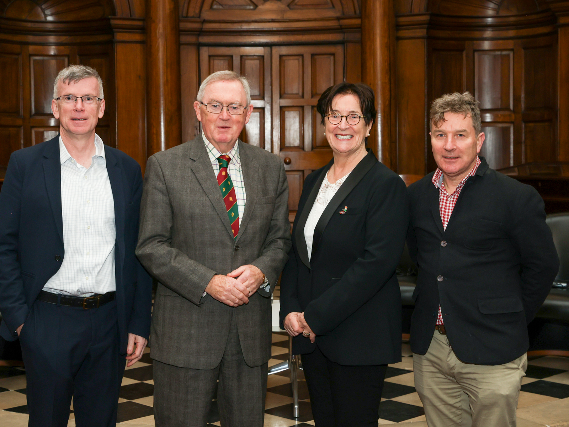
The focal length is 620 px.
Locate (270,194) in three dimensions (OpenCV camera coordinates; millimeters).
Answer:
(-54, -71, 2310)

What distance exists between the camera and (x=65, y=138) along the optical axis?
227 cm

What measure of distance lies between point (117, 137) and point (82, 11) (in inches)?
67.6

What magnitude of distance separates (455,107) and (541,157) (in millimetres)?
5973

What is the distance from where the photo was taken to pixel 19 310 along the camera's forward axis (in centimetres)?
213

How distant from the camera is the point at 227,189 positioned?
7.37ft

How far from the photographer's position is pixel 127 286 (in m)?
2.28

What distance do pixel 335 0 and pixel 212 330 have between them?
20.2ft

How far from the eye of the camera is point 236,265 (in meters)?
2.20

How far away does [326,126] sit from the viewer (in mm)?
2321

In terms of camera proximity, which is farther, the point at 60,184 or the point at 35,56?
the point at 35,56

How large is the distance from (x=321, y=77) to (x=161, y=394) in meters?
5.96

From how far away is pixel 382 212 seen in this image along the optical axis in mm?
2174

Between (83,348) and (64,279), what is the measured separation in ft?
0.82

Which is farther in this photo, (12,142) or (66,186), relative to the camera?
(12,142)

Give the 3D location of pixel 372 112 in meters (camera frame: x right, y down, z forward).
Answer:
(0.32, -0.37, 2.30)

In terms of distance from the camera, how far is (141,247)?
2.18 metres

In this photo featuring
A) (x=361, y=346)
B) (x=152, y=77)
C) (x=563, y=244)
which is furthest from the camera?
(x=152, y=77)

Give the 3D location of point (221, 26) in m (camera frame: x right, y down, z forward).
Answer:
(-0.77, -2.25, 7.47)

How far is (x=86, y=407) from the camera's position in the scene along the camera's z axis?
7.38 feet

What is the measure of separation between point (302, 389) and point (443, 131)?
7.41 ft

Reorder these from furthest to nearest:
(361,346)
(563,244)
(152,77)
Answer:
(152,77) > (563,244) > (361,346)

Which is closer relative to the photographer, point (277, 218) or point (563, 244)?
point (277, 218)
